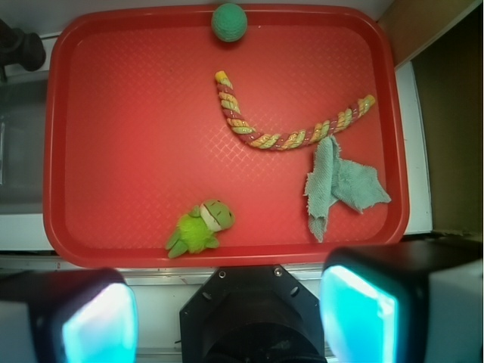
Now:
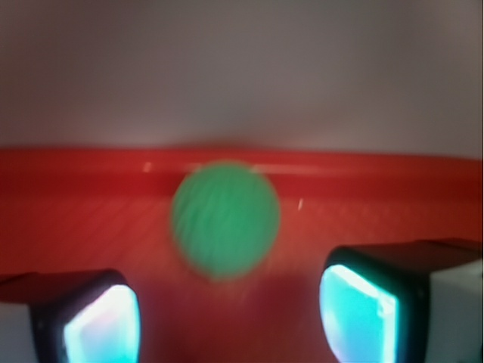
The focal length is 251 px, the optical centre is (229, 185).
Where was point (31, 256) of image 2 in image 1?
[152, 48]
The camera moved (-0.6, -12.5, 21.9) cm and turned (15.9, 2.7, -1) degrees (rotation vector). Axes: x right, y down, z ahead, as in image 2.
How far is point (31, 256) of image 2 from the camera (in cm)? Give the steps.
Same point in image 1: (152, 48)
Lens distortion: too large to triangulate
Depth by eye ≈ 12.6 cm
